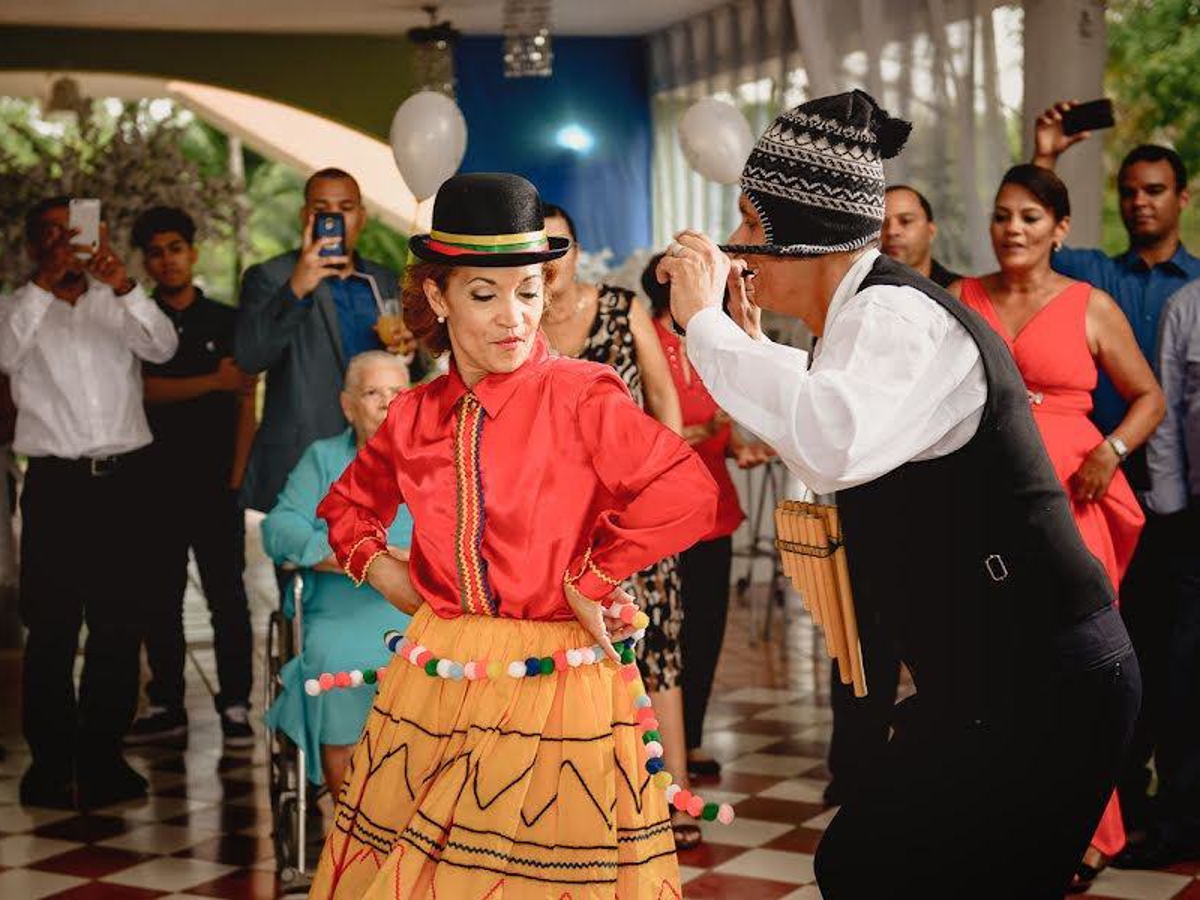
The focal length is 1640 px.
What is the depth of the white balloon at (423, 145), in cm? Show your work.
Endpoints: (428, 89), (428, 199)
Actual size ~ 38.6 cm
Apparent size = 199 - 89 = 110 px
Depth = focal length * actual size / apparent size = 1640 * 38.6 / 110 = 575.5 cm
